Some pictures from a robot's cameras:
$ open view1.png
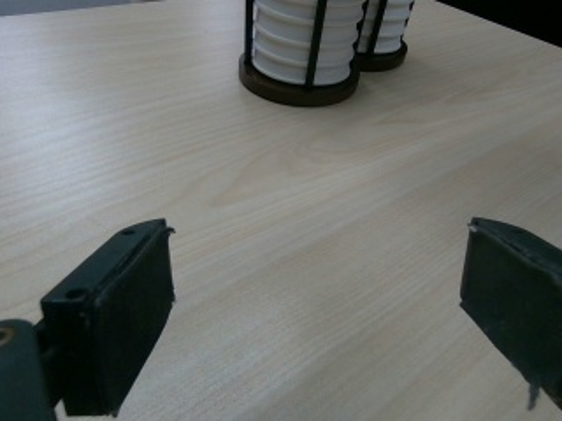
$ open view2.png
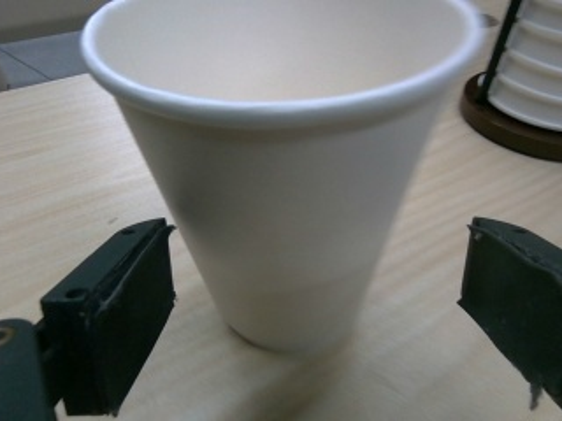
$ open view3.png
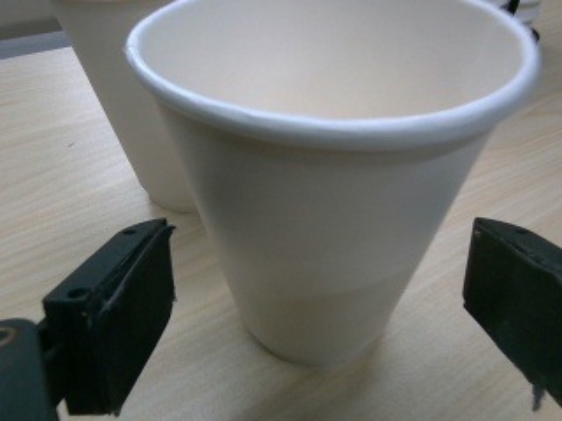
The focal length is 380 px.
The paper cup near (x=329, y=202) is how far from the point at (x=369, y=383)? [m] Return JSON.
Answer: {"value_m": 0.090}
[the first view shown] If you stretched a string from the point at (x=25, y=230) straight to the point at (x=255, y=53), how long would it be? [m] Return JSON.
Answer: {"value_m": 0.208}
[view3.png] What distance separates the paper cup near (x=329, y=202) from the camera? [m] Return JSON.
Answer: {"value_m": 0.068}
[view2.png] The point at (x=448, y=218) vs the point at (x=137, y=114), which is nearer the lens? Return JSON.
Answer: {"value": "point at (x=137, y=114)"}
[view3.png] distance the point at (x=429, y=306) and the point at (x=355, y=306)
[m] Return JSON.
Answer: {"value_m": 0.067}
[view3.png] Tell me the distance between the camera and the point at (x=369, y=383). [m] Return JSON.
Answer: {"value_m": 0.131}
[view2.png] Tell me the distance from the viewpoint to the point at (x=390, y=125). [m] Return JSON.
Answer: {"value_m": 0.064}
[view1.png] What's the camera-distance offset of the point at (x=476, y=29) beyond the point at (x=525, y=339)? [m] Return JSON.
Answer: {"value_m": 0.421}
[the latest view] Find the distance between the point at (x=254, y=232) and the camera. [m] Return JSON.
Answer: {"value_m": 0.083}
